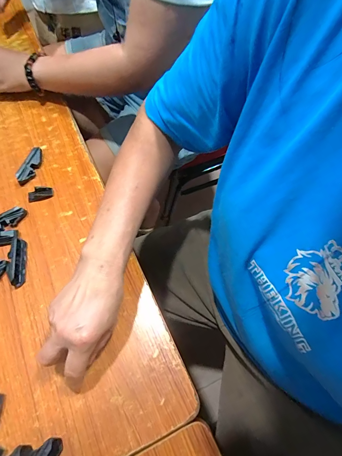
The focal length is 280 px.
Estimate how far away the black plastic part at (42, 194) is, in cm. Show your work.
Edge pixels: (28, 195), (53, 191)
Actual span ≈ 4.3 cm
Span in pixels = sqrt((53 - 28)^2 + (195 - 191)^2) = 25 px
Distance from the camera = focal length * actual span / span in pixels = 280 * 4.3 / 25 = 48.2 cm
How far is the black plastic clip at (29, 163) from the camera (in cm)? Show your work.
Edge pixels: (42, 150), (19, 184)
Actual span ≈ 7.1 cm
Span in pixels = sqrt((42 - 19)^2 + (184 - 150)^2) = 41 px
Distance from the camera = focal length * actual span / span in pixels = 280 * 7.1 / 41 = 48.5 cm
